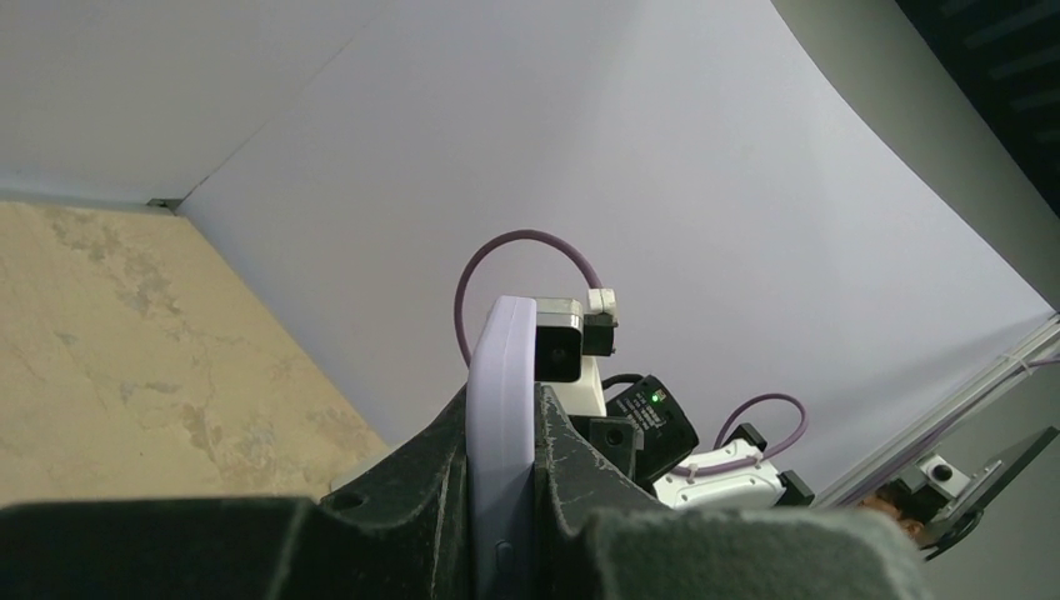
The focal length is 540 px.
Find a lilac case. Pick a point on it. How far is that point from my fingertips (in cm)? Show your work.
Where the fingertips would meet: at (509, 393), depth ~ 14.8 cm
Lilac case: at (501, 361), depth ~ 11.0 cm
Forward = object depth - fingertip depth = 11.0 - 14.8 = -3.8 cm
Right of the fingertips ~ 0.1 cm
Down from the fingertips ~ -1.3 cm
Total distance = sqrt(forward**2 + right**2 + down**2) = sqrt((-3.8)**2 + 0.1**2 + (-1.3)**2) = 4.0 cm
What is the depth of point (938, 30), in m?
2.026
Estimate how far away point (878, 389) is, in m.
0.835
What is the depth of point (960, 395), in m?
0.804
